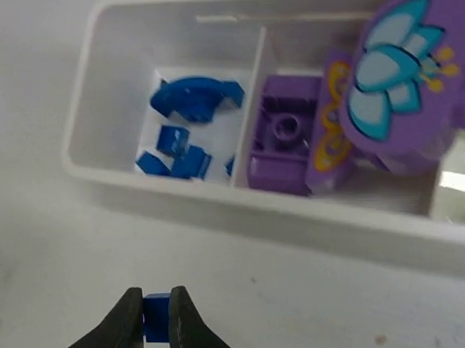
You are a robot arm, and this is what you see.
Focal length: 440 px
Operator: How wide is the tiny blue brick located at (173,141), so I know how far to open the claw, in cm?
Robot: 1.8 cm
